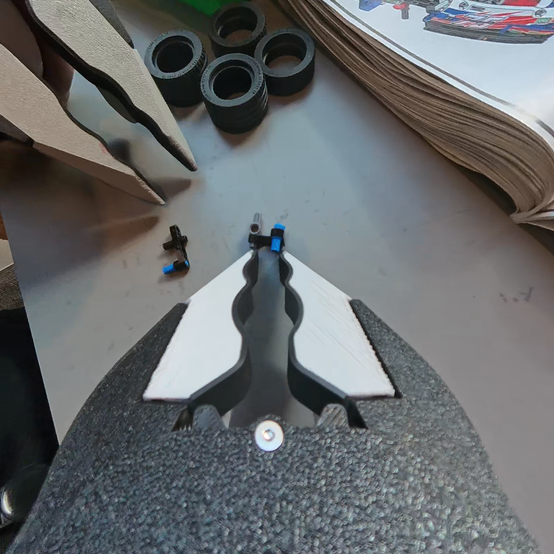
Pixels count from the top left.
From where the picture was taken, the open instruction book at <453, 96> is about 5 inches away.
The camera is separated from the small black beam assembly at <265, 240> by 6 inches.
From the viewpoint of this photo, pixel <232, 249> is 6 inches away.
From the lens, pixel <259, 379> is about 6 inches away.
